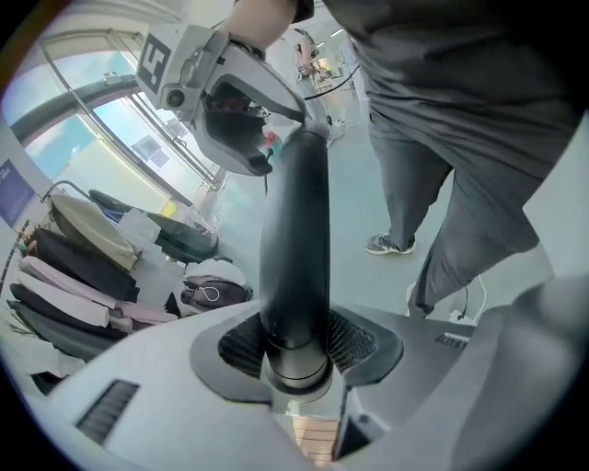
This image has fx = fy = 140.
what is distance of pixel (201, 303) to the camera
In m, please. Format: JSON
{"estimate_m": 0.679}
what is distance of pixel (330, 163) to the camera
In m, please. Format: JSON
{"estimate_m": 1.433}
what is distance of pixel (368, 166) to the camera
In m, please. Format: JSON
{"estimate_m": 1.180}
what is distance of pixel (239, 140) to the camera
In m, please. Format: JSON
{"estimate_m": 0.123}
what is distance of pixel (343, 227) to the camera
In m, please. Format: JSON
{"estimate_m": 0.974}
